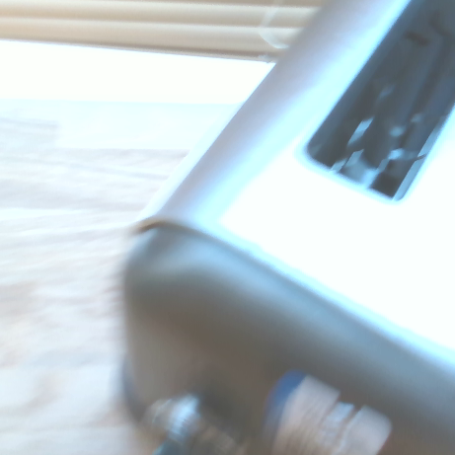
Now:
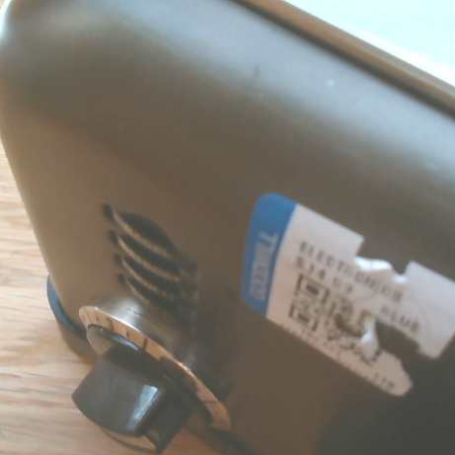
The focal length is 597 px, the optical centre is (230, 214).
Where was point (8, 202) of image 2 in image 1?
[81, 298]
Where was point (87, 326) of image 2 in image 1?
[163, 407]
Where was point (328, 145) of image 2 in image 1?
[320, 347]
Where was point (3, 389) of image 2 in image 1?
[91, 447]
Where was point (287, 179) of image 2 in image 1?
[301, 362]
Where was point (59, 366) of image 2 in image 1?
[131, 427]
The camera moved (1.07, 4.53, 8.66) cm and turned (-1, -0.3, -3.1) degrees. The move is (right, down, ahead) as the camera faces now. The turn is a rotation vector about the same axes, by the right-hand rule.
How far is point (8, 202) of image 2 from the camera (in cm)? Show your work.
Match in image 1: (81, 298)
Lens distortion: small
With the camera's turn undone = (81, 298) rotated by (1, 0.3, 3.1) degrees = (81, 279)
Parallax in y = 279 - 202 = 77 px
Pixels from centre = 279 - 214 = 65 px
Depth = (focal length · move down - pixels from centre · move ahead) / parallax = (597 · 4.53 - 65 · 8.66) / 77 = (2704.41 - 562.9) / 77 = 2141.51 / 77 = 27.8 cm
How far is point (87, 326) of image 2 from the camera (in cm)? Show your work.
Match in image 1: (163, 407)
Lens distortion: small
With the camera's turn undone = (163, 407) rotated by (1, 0.3, 3.1) degrees = (157, 392)
Parallax in x = 157 - 87 = 70 px
Pixels from centre = 157 - 230 = -73 px
Depth = (focal length · move right - pixels from centre · move ahead) / parallax = (597 · 1.07 - (-73) · 8.66) / 70 = (638.79 - (-632.18)) / 70 = 1270.97 / 70 = 18.2 cm
